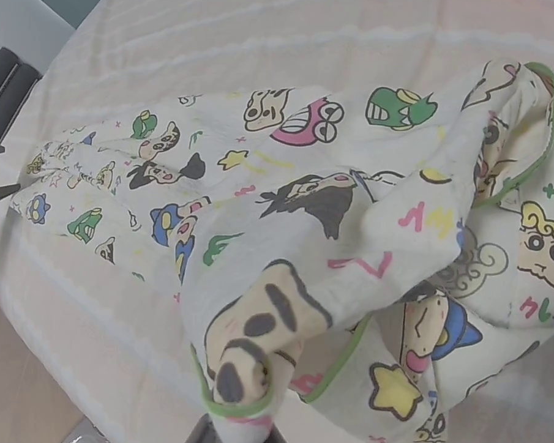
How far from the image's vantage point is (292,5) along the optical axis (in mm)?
323

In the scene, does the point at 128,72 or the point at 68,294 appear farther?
the point at 128,72

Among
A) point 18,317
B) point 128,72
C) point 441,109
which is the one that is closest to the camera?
point 441,109

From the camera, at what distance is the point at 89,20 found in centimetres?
80.7

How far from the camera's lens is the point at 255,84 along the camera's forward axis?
0.285 metres

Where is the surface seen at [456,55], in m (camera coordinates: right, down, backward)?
(0.137, -0.124, -0.212)

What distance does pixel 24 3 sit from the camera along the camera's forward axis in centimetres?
154.1

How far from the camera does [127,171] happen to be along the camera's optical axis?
0.270 metres

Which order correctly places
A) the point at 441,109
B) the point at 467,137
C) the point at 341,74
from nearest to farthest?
the point at 467,137 < the point at 441,109 < the point at 341,74

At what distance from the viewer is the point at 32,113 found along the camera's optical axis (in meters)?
0.636

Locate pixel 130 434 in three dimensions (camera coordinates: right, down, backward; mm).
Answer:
(-108, 163, -193)

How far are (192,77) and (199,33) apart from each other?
0.318 feet

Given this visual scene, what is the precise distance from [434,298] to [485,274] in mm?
52

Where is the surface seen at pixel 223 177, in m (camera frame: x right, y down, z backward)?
(-0.039, -0.032, -0.228)

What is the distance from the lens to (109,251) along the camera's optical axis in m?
0.260

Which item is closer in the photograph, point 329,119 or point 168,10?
point 329,119

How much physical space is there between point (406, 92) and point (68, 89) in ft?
2.141

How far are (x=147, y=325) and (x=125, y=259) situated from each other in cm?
6.4

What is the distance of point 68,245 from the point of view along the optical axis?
309 millimetres

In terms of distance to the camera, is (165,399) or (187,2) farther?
(187,2)

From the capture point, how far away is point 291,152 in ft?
0.669

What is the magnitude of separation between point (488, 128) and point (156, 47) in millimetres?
465

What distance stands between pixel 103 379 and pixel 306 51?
34.1 centimetres
